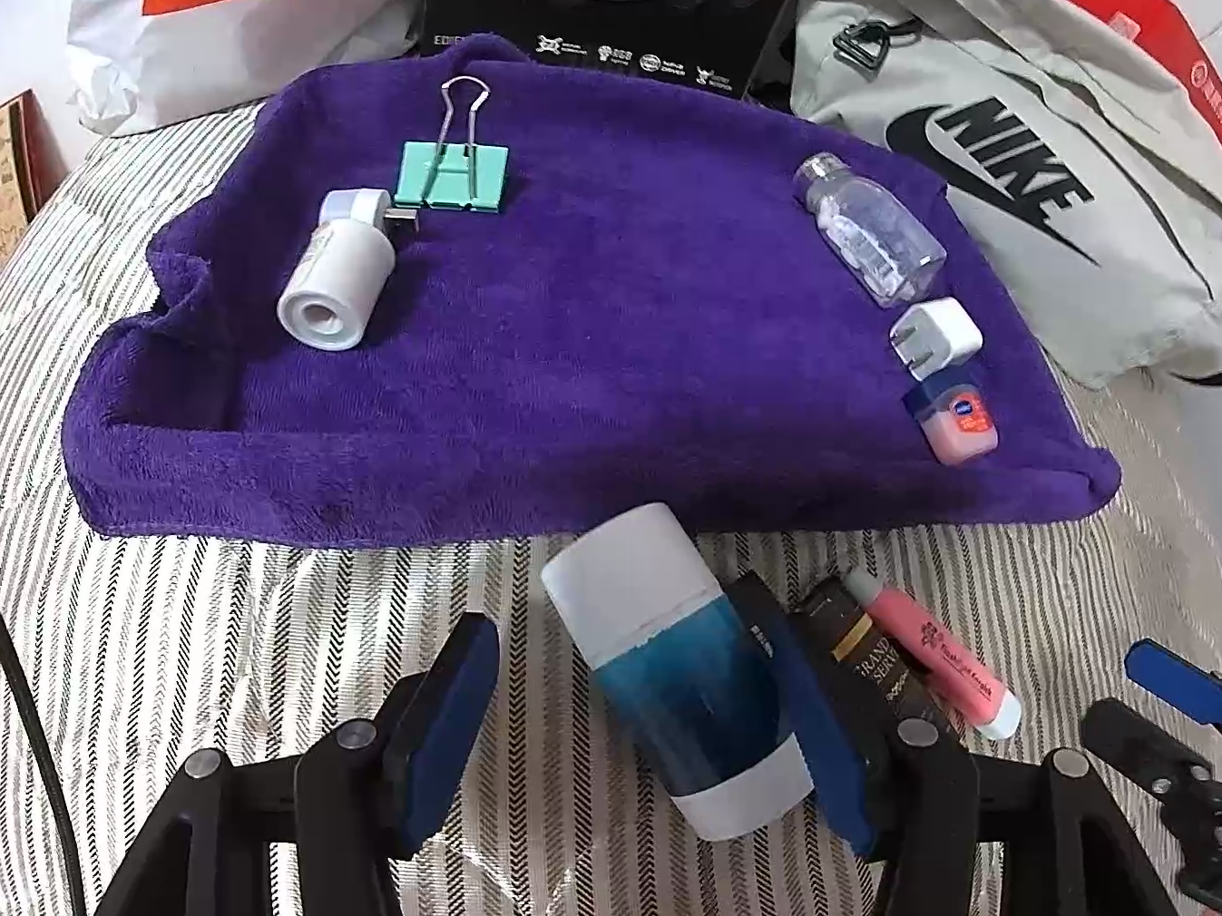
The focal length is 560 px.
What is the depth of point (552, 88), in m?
0.206
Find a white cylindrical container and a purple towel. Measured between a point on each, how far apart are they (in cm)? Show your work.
White cylindrical container: pixel (646, 611), depth ≈ 11.2 cm
Purple towel: pixel (651, 325), depth ≈ 18.4 cm
Gap in the image plane ≈ 8.0 cm
Depth gap = 18.4 − 11.2 = 7.2 cm
Distance = √(gap in the image plane² + depth gap²) = √(8.0² + 7.2²) = 10.8 cm
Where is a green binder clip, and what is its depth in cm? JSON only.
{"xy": [444, 173], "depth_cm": 18.0}
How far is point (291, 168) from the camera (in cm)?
16.3
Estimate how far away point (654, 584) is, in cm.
11.4
